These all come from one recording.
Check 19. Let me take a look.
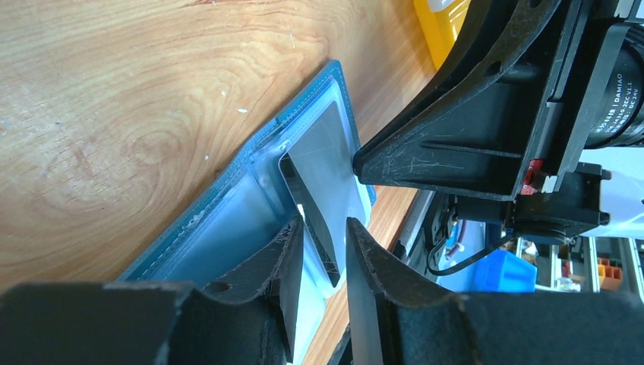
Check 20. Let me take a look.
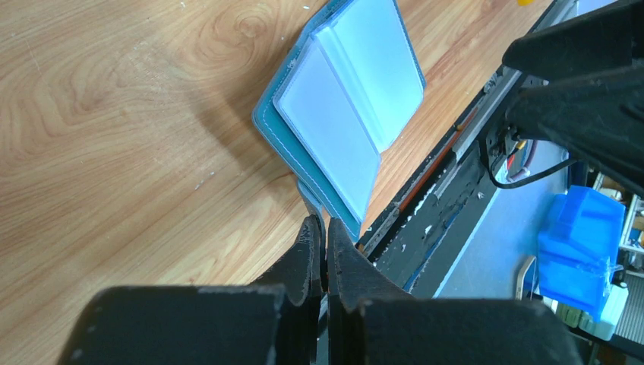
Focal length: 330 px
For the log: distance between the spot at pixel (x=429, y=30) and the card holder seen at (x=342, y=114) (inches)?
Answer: 5.5
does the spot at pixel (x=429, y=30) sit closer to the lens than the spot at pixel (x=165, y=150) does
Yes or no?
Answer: no
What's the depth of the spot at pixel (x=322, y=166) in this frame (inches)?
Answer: 6.7
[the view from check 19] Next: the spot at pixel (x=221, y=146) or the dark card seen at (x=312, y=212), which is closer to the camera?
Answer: spot at pixel (x=221, y=146)
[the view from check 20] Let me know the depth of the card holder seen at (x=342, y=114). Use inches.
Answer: 7.6
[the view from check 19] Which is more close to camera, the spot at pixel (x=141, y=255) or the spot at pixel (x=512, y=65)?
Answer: spot at pixel (x=141, y=255)
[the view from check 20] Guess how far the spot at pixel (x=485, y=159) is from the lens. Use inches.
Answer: 15.4
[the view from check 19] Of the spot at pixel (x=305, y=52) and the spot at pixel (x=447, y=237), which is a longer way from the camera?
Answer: spot at pixel (x=447, y=237)
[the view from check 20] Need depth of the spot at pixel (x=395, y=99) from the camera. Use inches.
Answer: 9.2
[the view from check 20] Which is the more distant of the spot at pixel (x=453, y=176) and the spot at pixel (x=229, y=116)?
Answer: spot at pixel (x=453, y=176)
